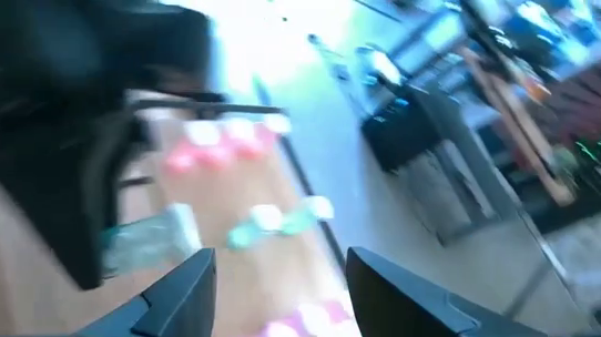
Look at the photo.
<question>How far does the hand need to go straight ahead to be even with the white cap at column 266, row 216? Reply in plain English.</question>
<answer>Projected onto the approach axis, the distance from the fingertips to the white cap at column 266, row 216 comes to 213 millimetres.</answer>
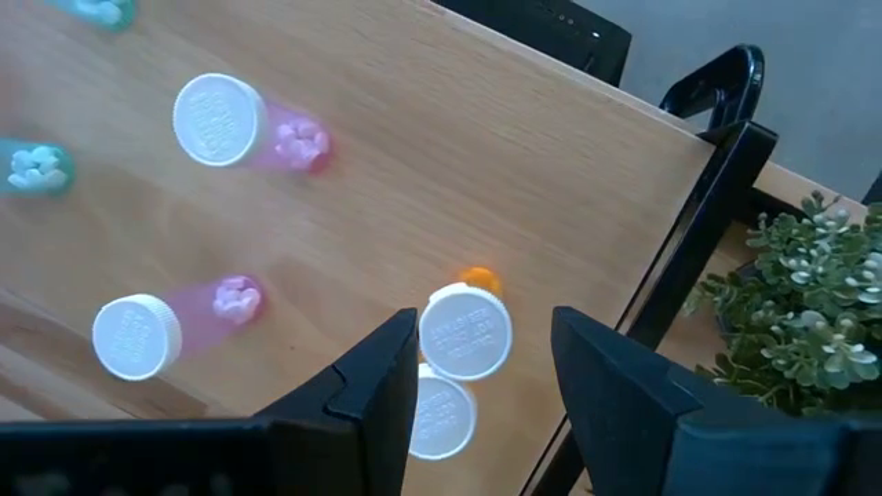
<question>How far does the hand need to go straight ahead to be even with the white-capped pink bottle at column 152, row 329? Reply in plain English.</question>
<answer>Projected onto the approach axis, the distance from the fingertips to the white-capped pink bottle at column 152, row 329 comes to 23 millimetres.</answer>
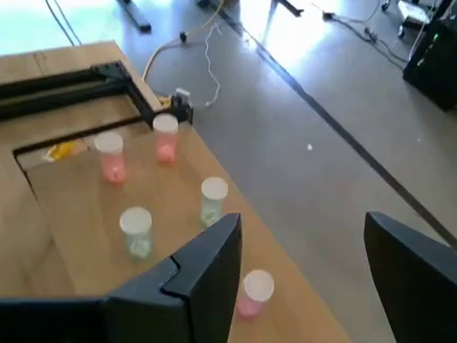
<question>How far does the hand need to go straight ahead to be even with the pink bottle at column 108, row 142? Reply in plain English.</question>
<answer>Projected onto the approach axis, the distance from the fingertips to the pink bottle at column 108, row 142 comes to 236 millimetres.</answer>
